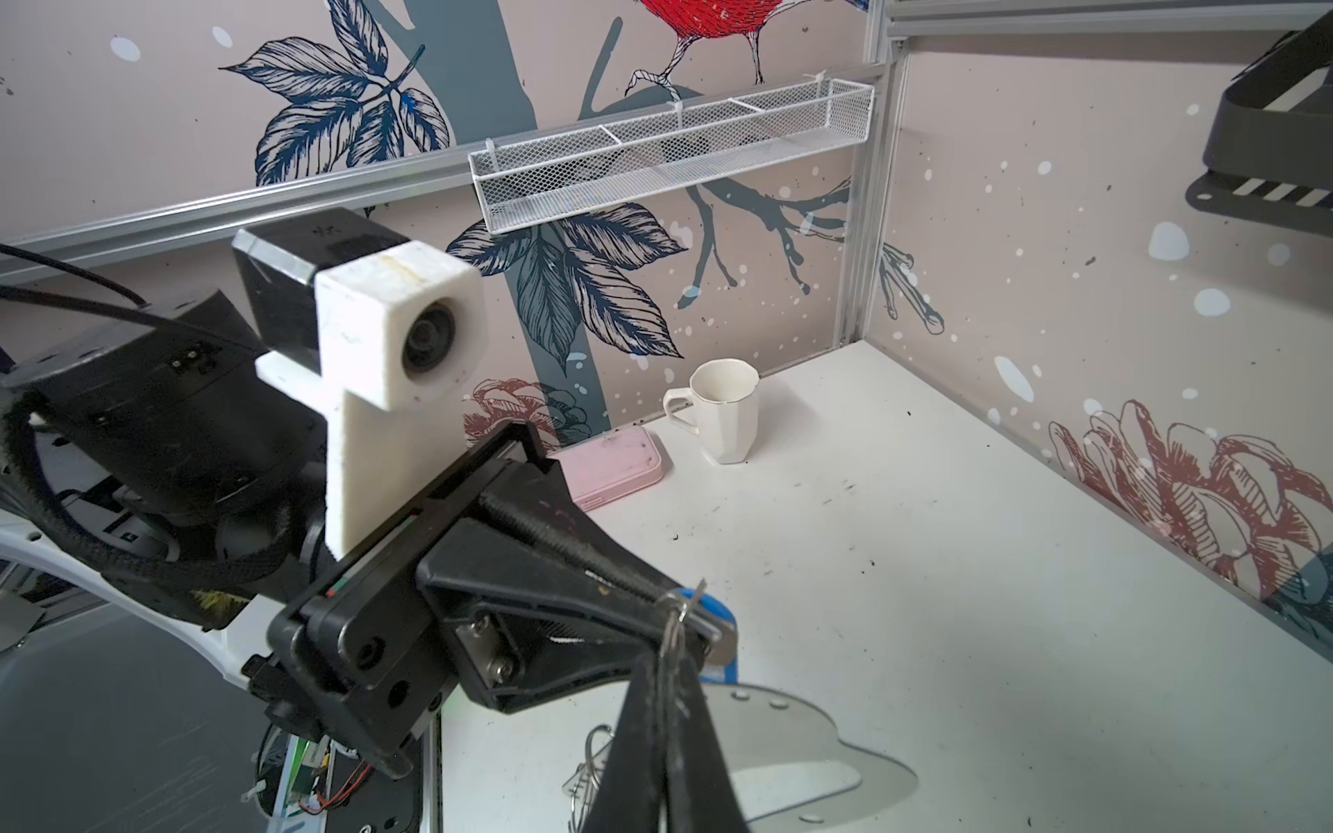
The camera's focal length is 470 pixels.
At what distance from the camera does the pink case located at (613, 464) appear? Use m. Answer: Estimated at 0.610 m.
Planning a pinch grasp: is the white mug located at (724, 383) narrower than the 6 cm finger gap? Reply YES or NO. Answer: NO
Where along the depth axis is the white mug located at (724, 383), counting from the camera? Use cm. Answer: I'd say 59.7 cm.
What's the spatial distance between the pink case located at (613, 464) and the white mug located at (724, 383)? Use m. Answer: About 0.173 m.
